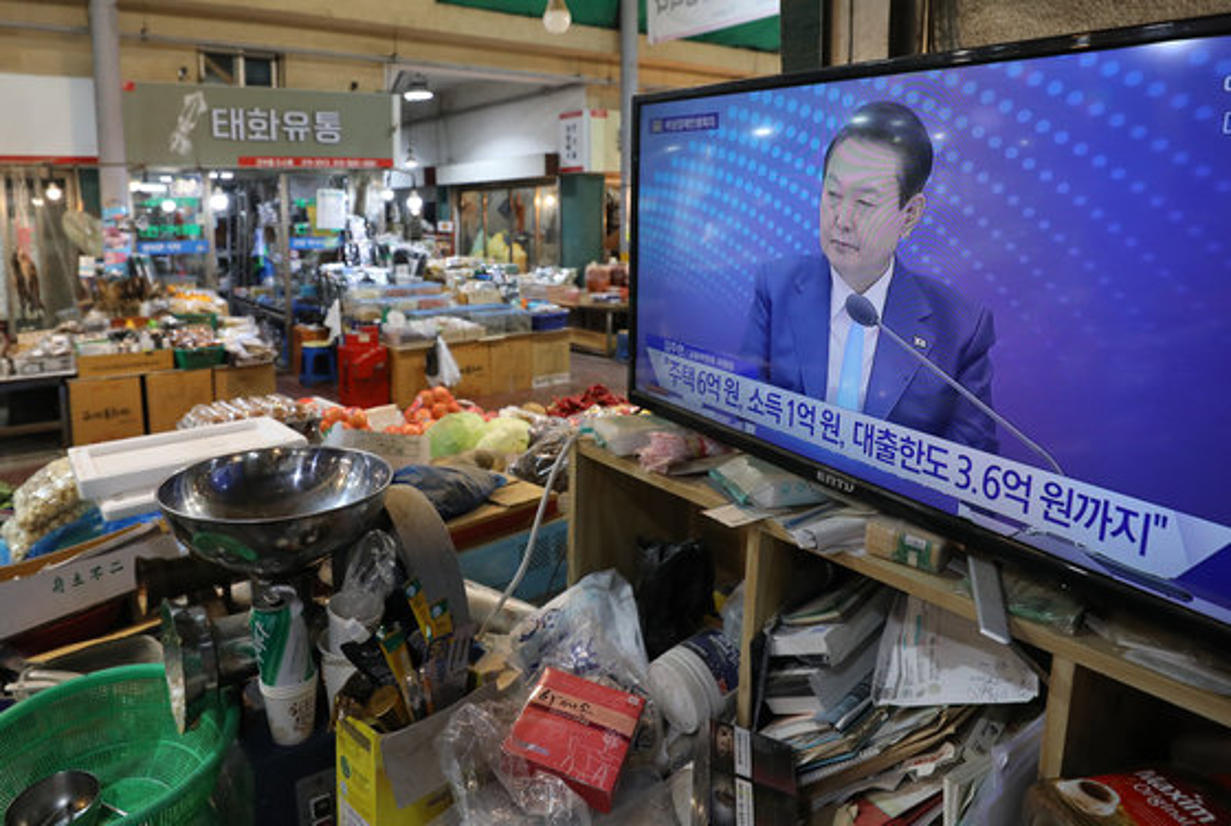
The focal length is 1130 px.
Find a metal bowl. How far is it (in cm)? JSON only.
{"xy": [275, 506], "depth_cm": 170.7}
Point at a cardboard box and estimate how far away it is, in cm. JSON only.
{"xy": [577, 732], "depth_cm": 141.1}
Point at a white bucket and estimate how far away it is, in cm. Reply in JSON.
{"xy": [695, 679], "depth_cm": 150.4}
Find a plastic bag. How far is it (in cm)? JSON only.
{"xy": [594, 649], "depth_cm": 160.1}
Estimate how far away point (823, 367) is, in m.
1.35
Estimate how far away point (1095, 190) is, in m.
1.06
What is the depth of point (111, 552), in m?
1.88
